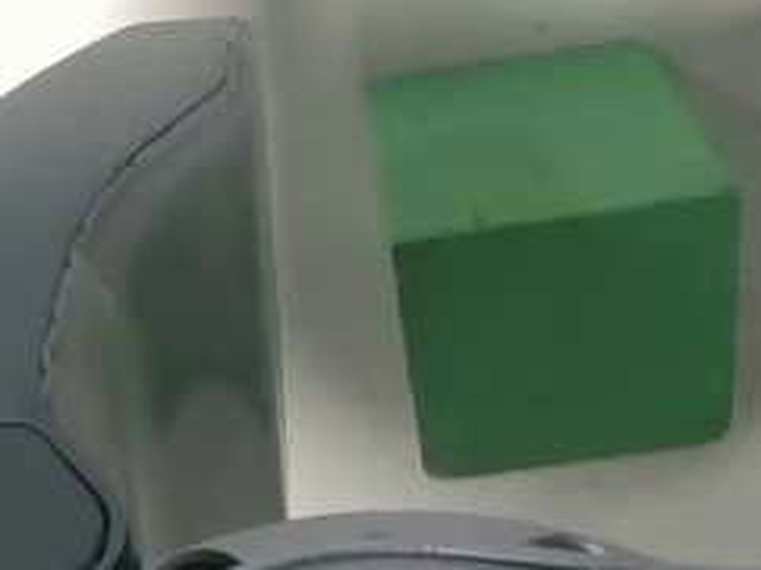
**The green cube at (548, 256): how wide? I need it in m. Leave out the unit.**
0.040

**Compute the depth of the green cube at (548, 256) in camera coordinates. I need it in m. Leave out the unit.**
0.142

